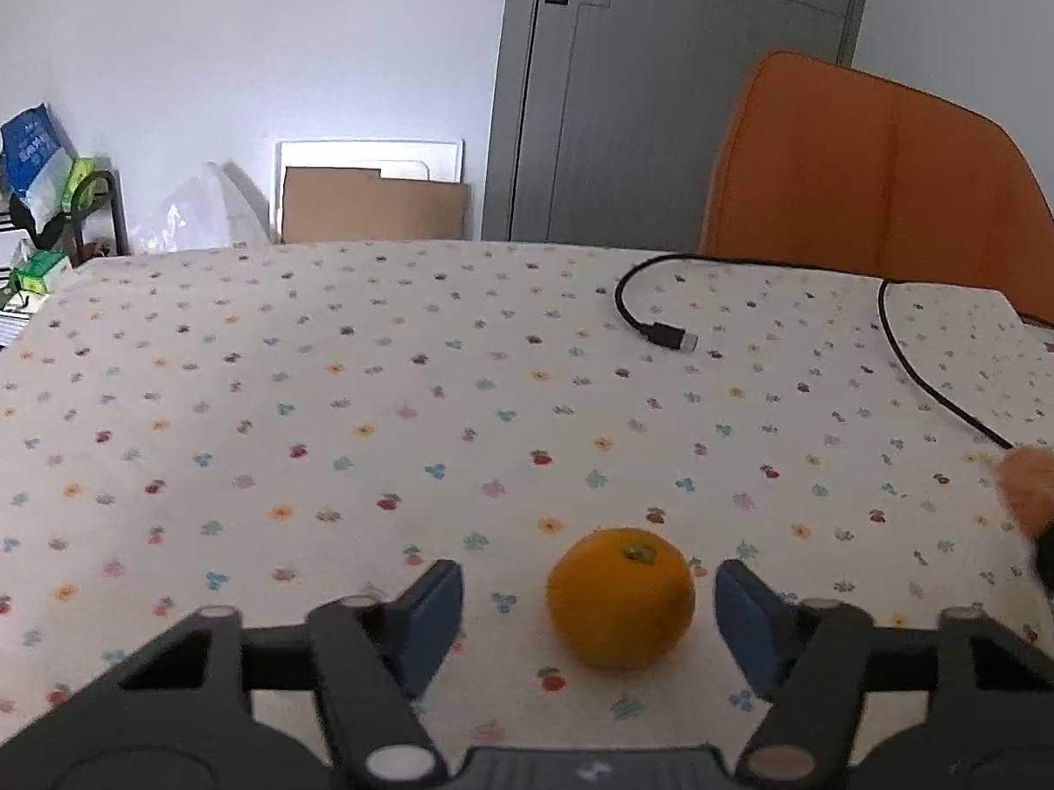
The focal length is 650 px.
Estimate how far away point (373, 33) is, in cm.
124.7
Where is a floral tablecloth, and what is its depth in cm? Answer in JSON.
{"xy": [338, 404], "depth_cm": 24.4}
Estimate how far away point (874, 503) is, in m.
0.24
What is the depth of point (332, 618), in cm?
9.2
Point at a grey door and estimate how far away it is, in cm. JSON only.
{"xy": [688, 10], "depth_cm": 131.6}
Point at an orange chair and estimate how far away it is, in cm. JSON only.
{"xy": [880, 168], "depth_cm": 61.6}
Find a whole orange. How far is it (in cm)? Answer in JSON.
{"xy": [620, 598], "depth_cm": 15.8}
